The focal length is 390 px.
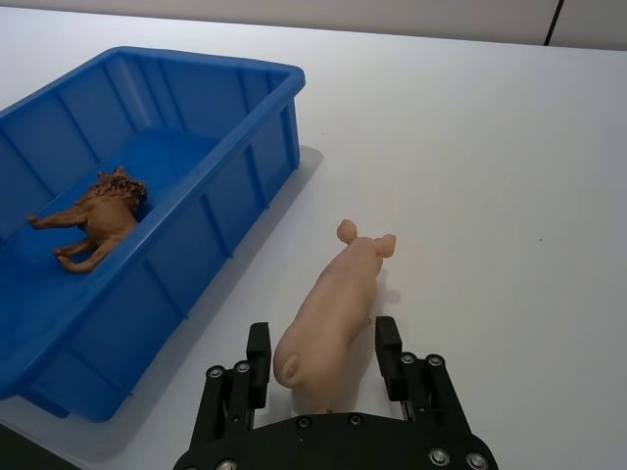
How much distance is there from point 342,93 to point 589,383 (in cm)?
30.5

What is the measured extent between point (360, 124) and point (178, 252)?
8.26 inches

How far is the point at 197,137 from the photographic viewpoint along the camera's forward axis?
0.34 metres

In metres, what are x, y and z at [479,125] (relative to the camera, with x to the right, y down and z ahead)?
(0.142, -0.093, 0.325)

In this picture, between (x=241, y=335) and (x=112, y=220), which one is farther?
(x=112, y=220)

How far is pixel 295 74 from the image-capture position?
25.9 cm

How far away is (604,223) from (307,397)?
8.65 inches

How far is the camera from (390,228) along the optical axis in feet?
0.84

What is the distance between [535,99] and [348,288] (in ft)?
0.96

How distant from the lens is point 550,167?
11.15 inches

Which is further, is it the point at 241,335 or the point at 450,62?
the point at 450,62

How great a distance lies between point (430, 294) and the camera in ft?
0.73

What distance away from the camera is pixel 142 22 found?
562 mm

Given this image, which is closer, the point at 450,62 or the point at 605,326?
the point at 605,326

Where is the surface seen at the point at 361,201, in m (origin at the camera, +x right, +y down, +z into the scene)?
(0.035, -0.024, 0.276)

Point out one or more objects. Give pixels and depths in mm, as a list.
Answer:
- brown lion doll (97, 216): 237 mm
- pink pig doll (338, 294): 171 mm
- blue box (196, 60): 290 mm

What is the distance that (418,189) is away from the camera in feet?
0.92

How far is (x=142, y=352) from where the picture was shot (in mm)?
194
